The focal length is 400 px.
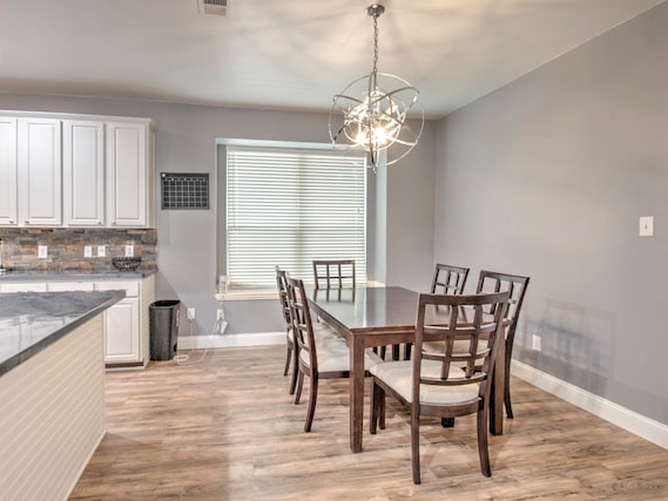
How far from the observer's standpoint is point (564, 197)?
304 centimetres

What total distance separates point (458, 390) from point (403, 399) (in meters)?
0.28

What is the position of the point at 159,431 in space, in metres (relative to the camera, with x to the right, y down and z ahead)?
(-1.08, 1.12, 2.40)

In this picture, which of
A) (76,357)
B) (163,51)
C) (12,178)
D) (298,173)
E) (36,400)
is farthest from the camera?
(298,173)

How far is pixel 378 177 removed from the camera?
4827mm

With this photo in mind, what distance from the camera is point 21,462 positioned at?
1.31 m

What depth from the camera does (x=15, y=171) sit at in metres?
3.39

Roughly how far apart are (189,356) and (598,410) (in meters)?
3.42

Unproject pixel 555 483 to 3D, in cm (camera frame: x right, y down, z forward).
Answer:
(109, 115, 199)

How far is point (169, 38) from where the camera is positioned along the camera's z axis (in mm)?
2648

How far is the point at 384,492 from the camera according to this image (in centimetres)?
188

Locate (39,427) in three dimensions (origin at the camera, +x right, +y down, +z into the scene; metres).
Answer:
(-1.11, 0.67, 1.45)

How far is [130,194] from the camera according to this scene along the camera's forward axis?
3.62 metres

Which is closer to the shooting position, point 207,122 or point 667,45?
point 667,45

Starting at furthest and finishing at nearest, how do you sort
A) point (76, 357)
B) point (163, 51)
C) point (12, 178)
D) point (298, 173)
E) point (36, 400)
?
point (298, 173) → point (12, 178) → point (163, 51) → point (76, 357) → point (36, 400)

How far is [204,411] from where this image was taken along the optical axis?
2683 millimetres

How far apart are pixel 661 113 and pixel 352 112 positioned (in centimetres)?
179

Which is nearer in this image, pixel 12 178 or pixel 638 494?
pixel 638 494

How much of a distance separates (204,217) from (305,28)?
221 centimetres

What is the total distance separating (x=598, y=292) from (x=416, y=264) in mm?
2125

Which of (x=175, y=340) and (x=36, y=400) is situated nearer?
(x=36, y=400)

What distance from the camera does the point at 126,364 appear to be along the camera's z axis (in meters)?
3.47

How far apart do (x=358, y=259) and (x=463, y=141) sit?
1772 millimetres
